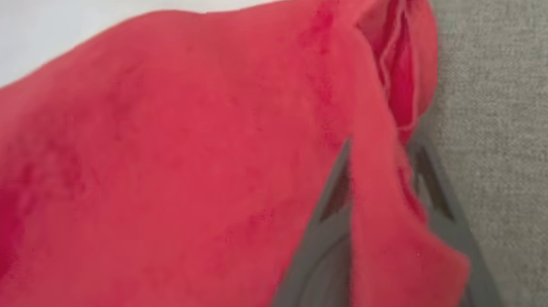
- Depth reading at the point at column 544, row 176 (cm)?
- 10.1 centimeters
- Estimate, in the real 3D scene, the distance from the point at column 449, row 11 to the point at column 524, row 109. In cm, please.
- 4.0 centimeters
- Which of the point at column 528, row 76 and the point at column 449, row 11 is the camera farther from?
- the point at column 449, row 11
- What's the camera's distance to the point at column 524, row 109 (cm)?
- 11.1 centimeters
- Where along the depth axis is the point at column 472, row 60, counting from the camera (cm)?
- 12.4 centimeters
